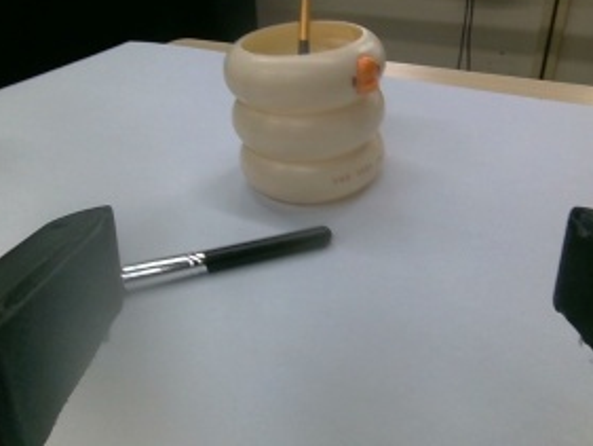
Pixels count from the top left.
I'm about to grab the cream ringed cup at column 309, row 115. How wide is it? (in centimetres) 9.6 cm.
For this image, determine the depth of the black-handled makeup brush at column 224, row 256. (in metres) 0.261 m.
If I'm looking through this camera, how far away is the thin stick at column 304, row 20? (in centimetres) 31.9 cm.
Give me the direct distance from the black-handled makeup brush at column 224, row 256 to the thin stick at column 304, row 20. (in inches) 6.8 in.
